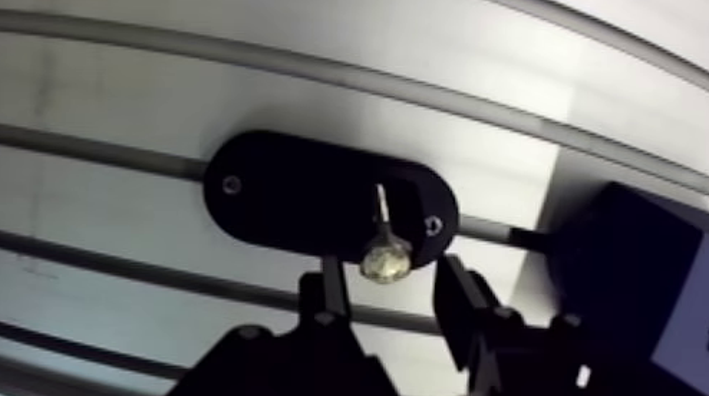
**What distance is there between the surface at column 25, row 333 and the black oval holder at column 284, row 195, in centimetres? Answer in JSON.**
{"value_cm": 15.4}

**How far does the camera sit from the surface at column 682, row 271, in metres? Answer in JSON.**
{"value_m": 0.180}

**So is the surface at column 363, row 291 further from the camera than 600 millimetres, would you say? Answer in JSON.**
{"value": false}

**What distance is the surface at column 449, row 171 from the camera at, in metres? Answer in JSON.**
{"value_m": 0.229}

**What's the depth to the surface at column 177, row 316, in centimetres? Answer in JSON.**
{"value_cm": 23.4}

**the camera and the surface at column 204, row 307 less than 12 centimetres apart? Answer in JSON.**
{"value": false}

